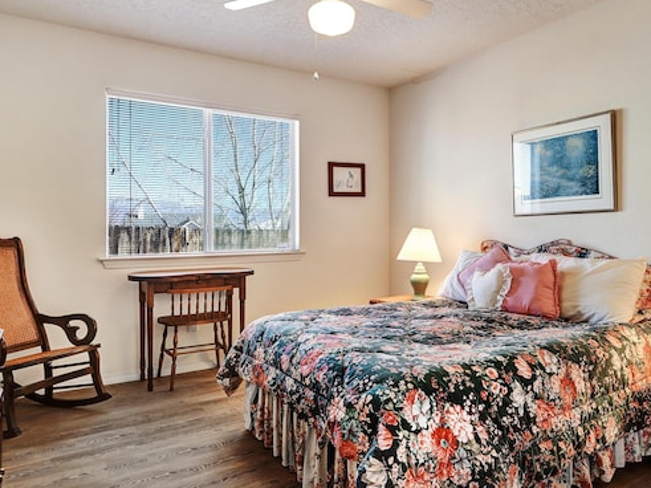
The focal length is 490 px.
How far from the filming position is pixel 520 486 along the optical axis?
69.0 inches

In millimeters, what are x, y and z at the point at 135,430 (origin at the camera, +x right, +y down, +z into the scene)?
(-1070, 1056, 2900)

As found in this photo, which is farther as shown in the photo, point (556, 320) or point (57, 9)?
point (57, 9)

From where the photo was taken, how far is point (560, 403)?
1937mm

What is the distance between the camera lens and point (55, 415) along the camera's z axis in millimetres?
3158

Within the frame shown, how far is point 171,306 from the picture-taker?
402 cm

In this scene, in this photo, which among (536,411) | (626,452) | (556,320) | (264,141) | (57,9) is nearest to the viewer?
(536,411)

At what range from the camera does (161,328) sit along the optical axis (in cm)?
399

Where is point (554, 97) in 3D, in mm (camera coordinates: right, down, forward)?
(1621, -1035, 3335)

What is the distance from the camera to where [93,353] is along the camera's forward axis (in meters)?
3.30

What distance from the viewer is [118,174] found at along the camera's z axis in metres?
3.87

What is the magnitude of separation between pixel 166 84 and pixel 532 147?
9.41ft

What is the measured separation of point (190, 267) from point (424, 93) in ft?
8.61

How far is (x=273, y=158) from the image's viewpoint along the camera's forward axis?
4.49 m

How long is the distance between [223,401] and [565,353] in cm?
221

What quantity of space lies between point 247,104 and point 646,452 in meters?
3.71

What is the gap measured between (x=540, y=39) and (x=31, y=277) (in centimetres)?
398

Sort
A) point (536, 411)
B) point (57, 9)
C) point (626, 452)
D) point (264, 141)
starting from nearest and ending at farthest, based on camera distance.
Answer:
point (536, 411) < point (626, 452) < point (57, 9) < point (264, 141)

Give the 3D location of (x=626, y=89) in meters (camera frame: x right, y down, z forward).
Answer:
(1.86, -0.96, 2.89)

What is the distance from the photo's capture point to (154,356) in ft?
13.0

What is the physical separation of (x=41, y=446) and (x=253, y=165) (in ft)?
8.51

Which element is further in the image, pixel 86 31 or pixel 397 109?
pixel 397 109

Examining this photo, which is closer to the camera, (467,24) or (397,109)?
(467,24)
